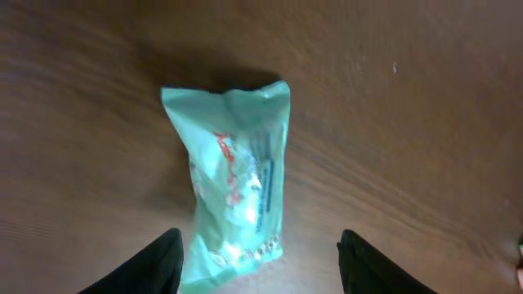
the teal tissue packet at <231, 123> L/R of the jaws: left
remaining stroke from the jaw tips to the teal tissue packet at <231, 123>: 5.9cm
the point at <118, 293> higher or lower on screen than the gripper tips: lower
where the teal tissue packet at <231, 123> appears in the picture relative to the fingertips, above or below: above
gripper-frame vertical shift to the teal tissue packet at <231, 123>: 2.4cm up
